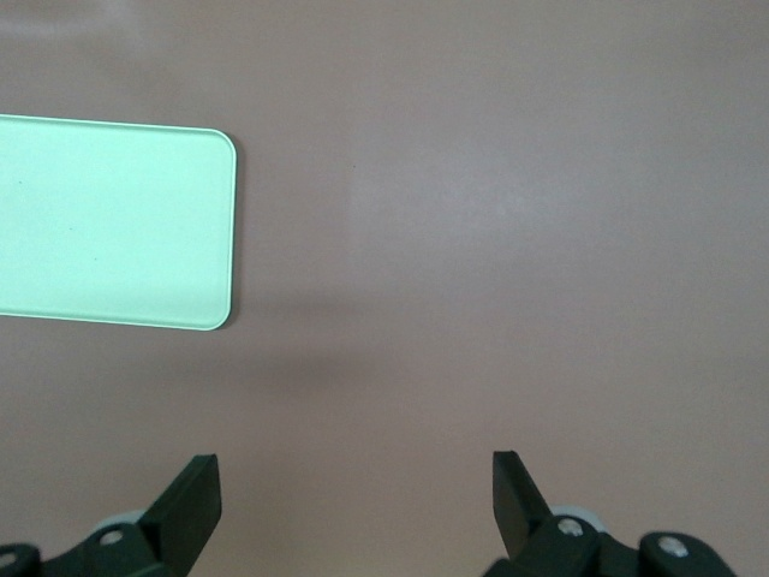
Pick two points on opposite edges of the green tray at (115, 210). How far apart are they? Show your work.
Actual size ≈ 26.7 cm
Edges: (107, 321), (121, 124)
Apparent size = √((121 − 107)² + (321 − 124)²) = 197 px
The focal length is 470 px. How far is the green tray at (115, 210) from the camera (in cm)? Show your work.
Distance from the camera = focal length × actual size / apparent size = 470 × 26.7 / 197 = 63.7 cm
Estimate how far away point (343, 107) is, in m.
0.602
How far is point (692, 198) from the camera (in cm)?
60.1
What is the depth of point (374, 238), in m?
0.619
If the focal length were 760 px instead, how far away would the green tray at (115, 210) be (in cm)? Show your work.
Distance from the camera = focal length × actual size / apparent size = 760 × 26.7 / 197 = 103.0 cm
